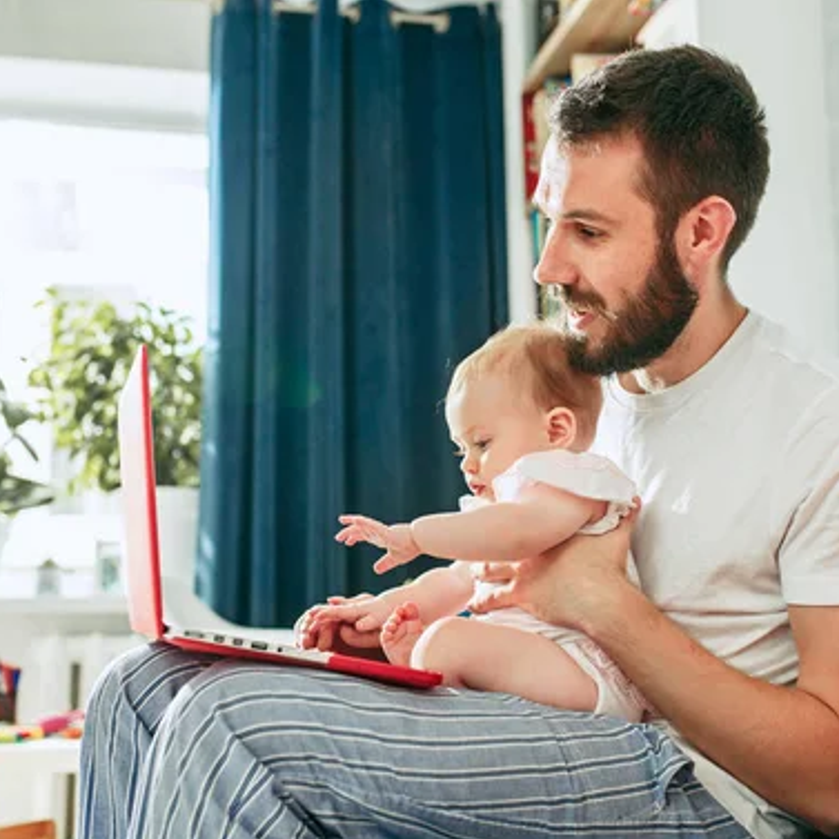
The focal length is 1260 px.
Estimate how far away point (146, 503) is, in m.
1.068
